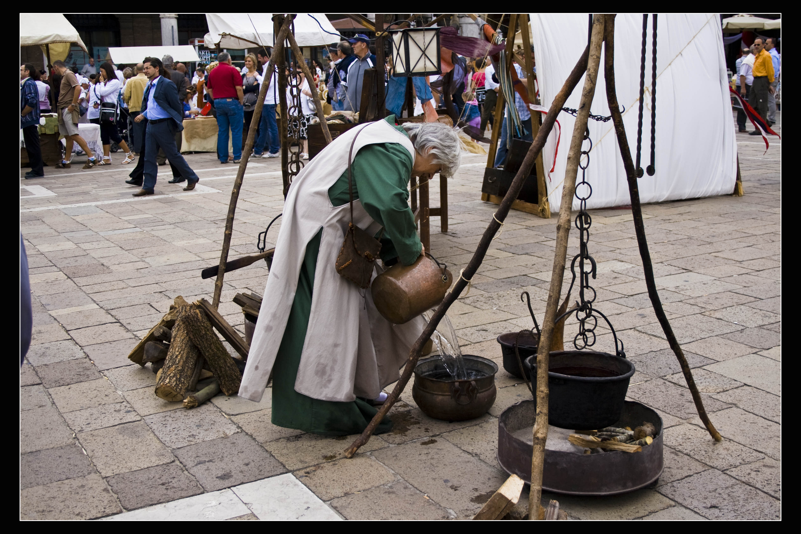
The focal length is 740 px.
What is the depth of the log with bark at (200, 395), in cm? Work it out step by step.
Edge pixels: (183, 406), (219, 385)
Physical span ≈ 20.1 cm
Span in the image = √((219 − 183)² + (406 − 385)²) = 42 px
Distance from the camera = focal length × physical span ÷ span in the image = 740 × 20.1 ÷ 42 = 354.1 cm
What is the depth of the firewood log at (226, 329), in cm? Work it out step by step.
Edge pixels: (199, 300), (248, 354)
Physical span ≈ 38.6 cm
Span in the image = √((248 − 199)² + (354 − 300)²) = 73 px
Distance from the camera = focal length × physical span ÷ span in the image = 740 × 38.6 ÷ 73 = 391.3 cm
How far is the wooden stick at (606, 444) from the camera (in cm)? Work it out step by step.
Edge pixels: (568, 438), (639, 451)
Physical span ≈ 26.9 cm
Span in the image = √((639 − 568)² + (451 − 438)²) = 72 px
Distance from the camera = focal length × physical span ÷ span in the image = 740 × 26.9 ÷ 72 = 276.5 cm
